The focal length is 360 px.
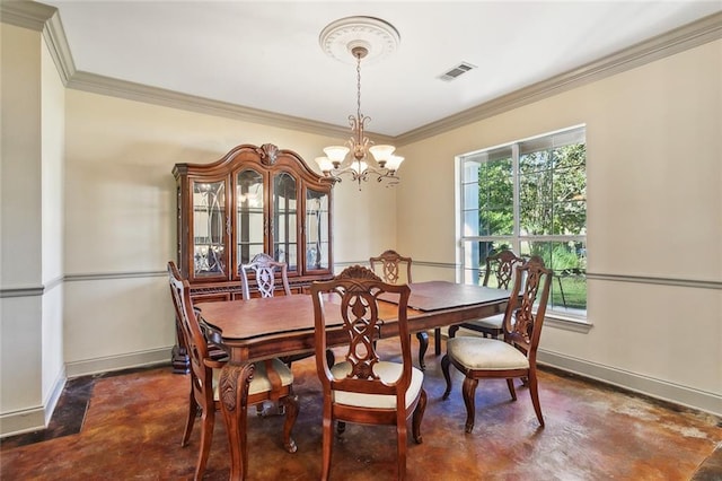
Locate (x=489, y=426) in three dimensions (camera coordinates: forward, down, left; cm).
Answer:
(230, 120, -82)

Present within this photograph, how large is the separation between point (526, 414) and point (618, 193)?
1875 millimetres

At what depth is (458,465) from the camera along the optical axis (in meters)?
1.91

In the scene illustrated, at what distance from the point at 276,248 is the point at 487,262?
6.93 ft

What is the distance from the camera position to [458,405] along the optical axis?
8.45 feet

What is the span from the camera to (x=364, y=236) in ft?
16.1

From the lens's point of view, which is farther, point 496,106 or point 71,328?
point 496,106

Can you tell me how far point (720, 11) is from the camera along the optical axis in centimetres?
228

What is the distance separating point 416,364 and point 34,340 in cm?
291

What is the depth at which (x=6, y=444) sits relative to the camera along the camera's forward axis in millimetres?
2100

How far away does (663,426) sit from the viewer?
89.2 inches

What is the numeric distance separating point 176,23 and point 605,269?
3.71 m

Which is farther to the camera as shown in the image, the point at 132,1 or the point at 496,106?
the point at 496,106

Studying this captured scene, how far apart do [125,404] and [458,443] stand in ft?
7.71

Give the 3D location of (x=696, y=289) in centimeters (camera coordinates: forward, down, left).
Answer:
(248, 34, -233)

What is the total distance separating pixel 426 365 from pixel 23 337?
3.04 metres

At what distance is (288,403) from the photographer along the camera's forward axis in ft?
6.59

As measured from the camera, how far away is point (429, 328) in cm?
216

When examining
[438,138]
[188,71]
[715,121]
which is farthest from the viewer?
[438,138]

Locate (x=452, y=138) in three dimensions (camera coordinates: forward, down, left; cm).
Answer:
(429, -123, -111)

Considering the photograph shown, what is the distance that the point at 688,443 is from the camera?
81.9 inches

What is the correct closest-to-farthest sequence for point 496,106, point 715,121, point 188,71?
1. point 715,121
2. point 188,71
3. point 496,106

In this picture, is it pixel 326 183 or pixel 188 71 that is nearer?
pixel 188 71
